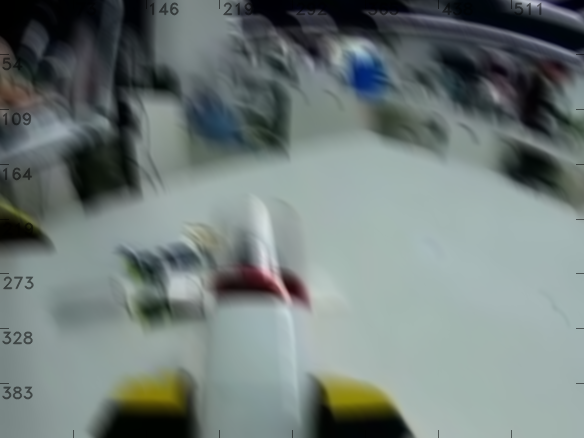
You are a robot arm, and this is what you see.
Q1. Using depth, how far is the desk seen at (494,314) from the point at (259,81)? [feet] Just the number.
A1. 11.2

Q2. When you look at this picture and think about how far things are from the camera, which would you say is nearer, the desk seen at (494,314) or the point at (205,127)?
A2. desk seen at (494,314)

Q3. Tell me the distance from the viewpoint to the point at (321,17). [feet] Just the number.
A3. 16.0

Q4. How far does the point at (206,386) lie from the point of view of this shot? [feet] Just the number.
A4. 0.3

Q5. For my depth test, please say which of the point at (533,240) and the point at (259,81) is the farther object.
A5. point at (259,81)

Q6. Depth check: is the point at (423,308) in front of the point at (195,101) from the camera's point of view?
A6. Yes

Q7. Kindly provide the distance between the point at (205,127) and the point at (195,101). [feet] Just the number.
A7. 2.6

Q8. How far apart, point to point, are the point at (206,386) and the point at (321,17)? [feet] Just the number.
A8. 19.7

